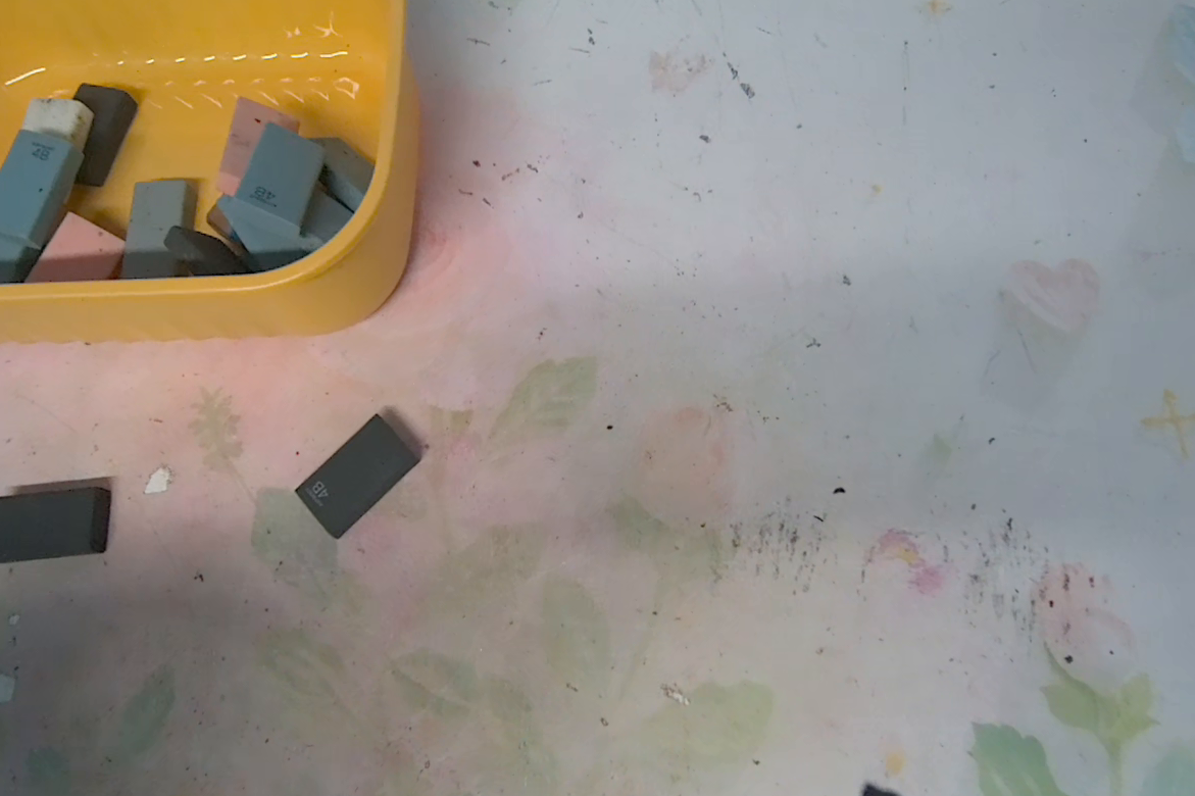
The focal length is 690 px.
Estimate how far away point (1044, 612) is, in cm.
26.5
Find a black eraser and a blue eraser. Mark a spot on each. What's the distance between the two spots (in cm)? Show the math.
Black eraser: pixel (375, 459), depth ≈ 28.3 cm
Blue eraser: pixel (20, 209), depth ≈ 29.3 cm
Gap in the image plane ≈ 18.3 cm
Depth gap = 29.3 − 28.3 = 1.0 cm
Straight-line distance = √(gap in the image plane² + depth gap²) = √(18.3² + 1.0²) = 18.3 cm
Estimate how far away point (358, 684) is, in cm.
26.8
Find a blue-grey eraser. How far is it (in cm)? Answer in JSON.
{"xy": [347, 170], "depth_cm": 30.2}
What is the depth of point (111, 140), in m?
0.326
